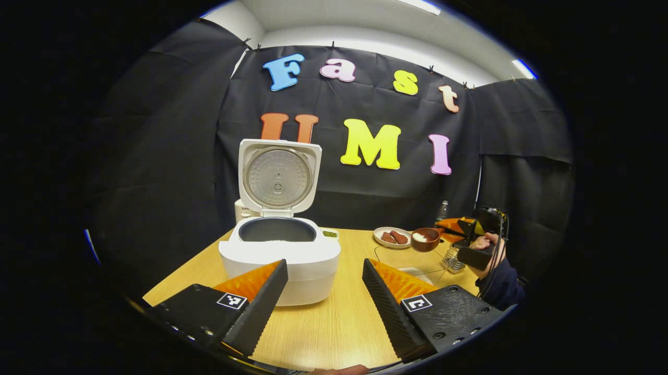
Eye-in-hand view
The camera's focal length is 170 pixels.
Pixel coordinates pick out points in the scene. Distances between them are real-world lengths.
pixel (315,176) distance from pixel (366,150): 21 in
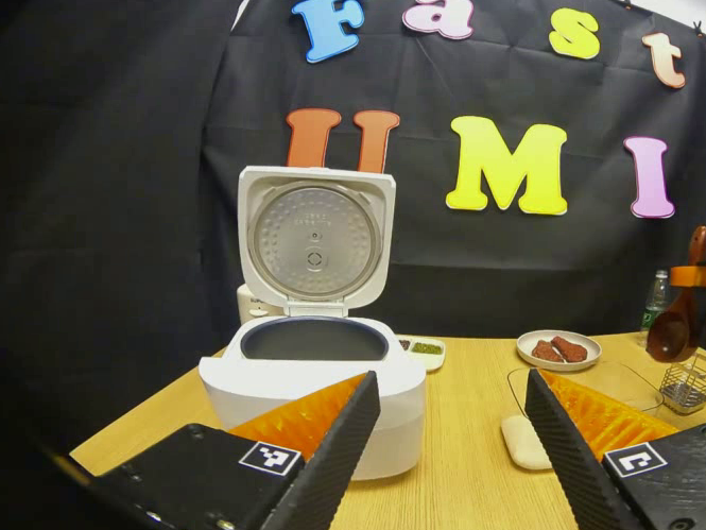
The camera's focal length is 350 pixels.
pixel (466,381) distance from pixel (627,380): 13 in
